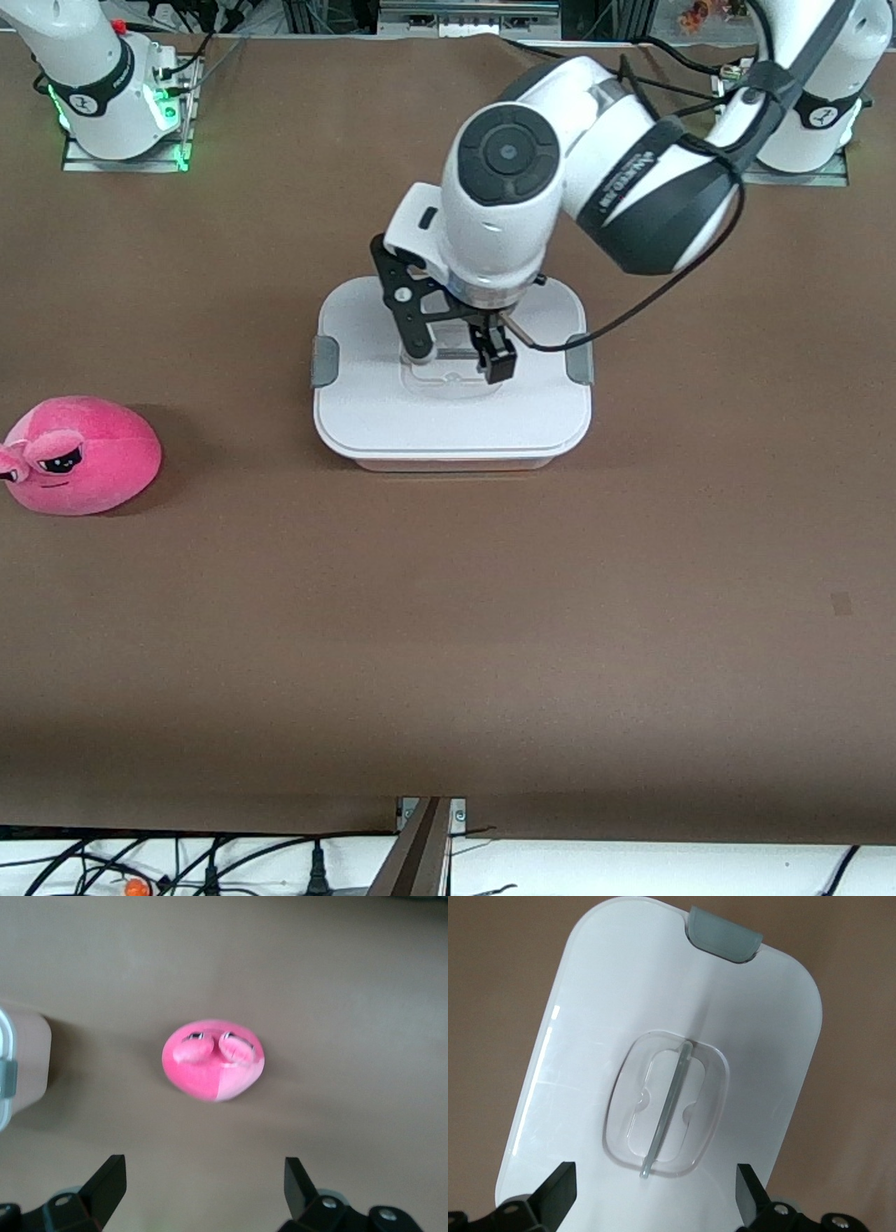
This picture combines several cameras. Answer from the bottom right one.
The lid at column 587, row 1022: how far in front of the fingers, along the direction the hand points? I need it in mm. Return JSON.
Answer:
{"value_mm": 70}
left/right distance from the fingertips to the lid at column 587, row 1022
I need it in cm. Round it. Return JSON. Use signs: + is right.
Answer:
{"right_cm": -6}
